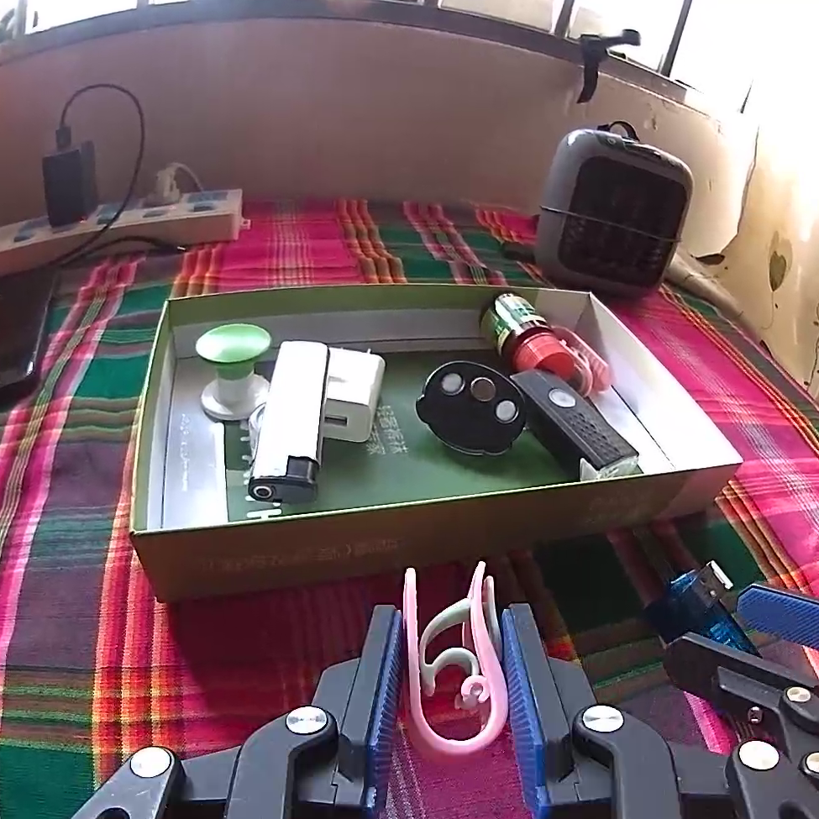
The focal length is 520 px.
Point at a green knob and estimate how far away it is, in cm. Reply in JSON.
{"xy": [232, 354], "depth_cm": 19.4}
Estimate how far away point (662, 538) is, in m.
0.215
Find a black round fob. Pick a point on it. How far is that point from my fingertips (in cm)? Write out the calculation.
Where the fingertips would meet: pixel (446, 622), depth ~ 13.1 cm
Black round fob: pixel (471, 404), depth ~ 22.0 cm
Ahead = object depth - fingertip depth = 22.0 - 13.1 = 8.9 cm
Right of the fingertips ~ 1.1 cm
Down from the fingertips ~ -7.0 cm
Distance = sqrt(ahead**2 + right**2 + down**2) = sqrt(8.9**2 + 1.1**2 + (-7.0)**2) = 11.4 cm
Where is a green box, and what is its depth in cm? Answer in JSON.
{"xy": [364, 548], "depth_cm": 15.7}
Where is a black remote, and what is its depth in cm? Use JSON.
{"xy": [579, 425], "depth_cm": 21.9}
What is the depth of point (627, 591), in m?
0.191
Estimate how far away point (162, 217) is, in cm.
31.9
